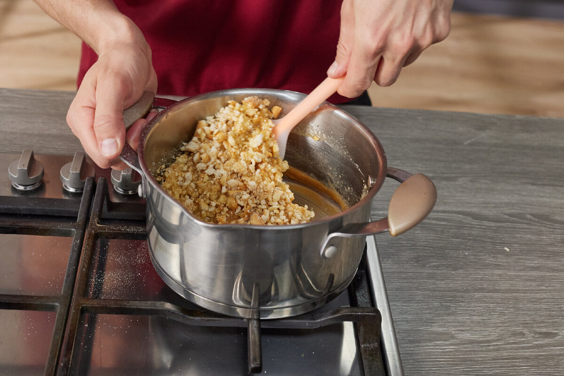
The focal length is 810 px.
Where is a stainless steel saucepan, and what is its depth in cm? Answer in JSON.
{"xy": [274, 248], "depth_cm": 61.2}
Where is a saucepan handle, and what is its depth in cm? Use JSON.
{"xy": [398, 209], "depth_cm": 62.0}
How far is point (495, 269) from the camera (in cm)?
77.8
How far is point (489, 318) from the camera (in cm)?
73.1
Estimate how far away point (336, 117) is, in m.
0.753
